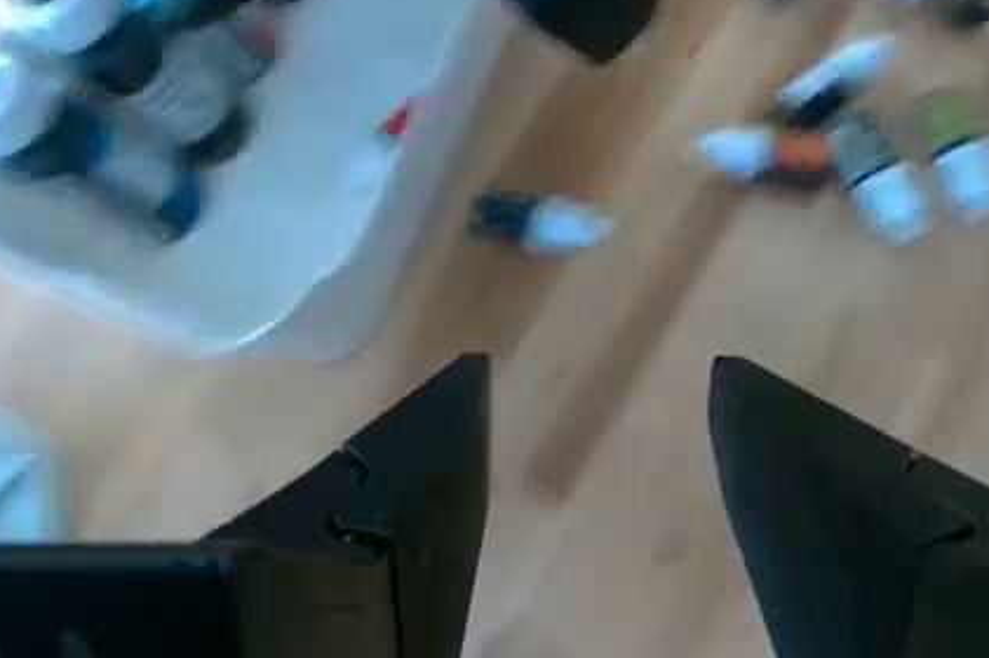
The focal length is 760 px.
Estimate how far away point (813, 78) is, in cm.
28.8
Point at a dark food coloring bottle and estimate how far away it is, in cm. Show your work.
Pixel: (8, 116)
Endpoints: (22, 176), (62, 83)
Span in pixels = sqrt((62 - 22)**2 + (176 - 83)**2) = 101 px
Actual span ~ 3.1 cm
Depth = focal length * actual span / span in pixels = 760 * 3.1 / 101 = 23.3 cm
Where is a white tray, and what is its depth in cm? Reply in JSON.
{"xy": [285, 266], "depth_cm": 29.9}
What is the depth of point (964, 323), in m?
0.27
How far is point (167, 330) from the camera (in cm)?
29.9
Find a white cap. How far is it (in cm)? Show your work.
Pixel: (884, 196)
Endpoints: (876, 174), (910, 241)
Span in pixels = sqrt((910 - 876)**2 + (241 - 174)**2) = 75 px
Actual span ~ 2.7 cm
Depth = focal length * actual span / span in pixels = 760 * 2.7 / 75 = 27.4 cm
